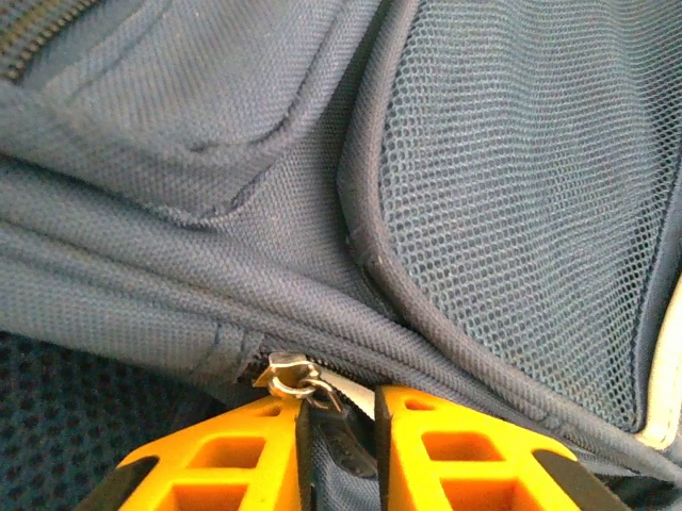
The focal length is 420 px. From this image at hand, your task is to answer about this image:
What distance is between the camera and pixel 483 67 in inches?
4.14

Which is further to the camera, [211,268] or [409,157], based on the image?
[409,157]

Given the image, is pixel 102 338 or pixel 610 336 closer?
pixel 102 338

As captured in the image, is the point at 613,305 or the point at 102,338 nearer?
the point at 102,338

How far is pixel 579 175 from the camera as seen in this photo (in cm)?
12.8

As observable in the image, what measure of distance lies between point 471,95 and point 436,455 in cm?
8.2

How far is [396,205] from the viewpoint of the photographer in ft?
0.286

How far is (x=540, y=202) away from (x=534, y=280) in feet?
0.077

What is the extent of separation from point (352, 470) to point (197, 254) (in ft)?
0.200

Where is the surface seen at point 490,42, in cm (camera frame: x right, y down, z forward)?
(4.0, -5.5, 10.7)

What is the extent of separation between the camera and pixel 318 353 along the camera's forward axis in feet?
0.265

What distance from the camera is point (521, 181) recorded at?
112mm

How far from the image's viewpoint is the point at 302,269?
0.271 ft

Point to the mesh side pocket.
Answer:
(512, 213)

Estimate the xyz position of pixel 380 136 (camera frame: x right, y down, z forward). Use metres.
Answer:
(0.009, -0.024, 0.085)

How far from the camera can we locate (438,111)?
9.5 centimetres

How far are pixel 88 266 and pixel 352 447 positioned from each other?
63 mm

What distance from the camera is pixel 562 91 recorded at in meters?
0.129
